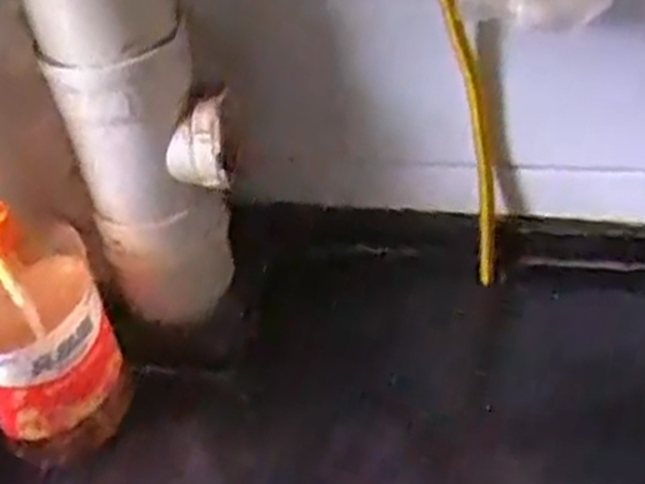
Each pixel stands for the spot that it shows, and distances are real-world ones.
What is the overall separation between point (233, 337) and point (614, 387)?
15.76 inches

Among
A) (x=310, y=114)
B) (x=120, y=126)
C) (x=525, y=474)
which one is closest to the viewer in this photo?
(x=120, y=126)

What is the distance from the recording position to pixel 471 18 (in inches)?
29.35

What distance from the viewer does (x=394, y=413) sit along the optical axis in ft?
3.467

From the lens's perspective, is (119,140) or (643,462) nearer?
(119,140)

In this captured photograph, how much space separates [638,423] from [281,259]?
418mm

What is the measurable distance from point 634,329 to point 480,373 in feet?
0.548

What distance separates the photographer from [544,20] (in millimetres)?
718

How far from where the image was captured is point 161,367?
2.891 ft

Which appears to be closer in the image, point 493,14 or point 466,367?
point 493,14

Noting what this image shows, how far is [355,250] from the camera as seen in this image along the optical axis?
0.959 m

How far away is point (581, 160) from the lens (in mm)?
848

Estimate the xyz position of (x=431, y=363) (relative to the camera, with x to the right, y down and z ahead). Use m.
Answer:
(0.117, 0.129, 1.025)

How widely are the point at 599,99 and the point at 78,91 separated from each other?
0.421m

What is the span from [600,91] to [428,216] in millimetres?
214

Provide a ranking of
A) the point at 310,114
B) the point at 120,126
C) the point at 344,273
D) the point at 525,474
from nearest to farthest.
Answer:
the point at 120,126, the point at 310,114, the point at 344,273, the point at 525,474

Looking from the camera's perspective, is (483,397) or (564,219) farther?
(483,397)

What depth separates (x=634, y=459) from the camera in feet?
3.424

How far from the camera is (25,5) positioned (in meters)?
0.695

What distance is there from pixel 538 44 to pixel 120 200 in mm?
360

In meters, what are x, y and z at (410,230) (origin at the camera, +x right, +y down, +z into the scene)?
(0.086, -0.011, 0.939)

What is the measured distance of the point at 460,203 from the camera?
910 millimetres

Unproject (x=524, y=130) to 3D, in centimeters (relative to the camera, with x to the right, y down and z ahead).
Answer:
(17.7, -9.8, 83.6)
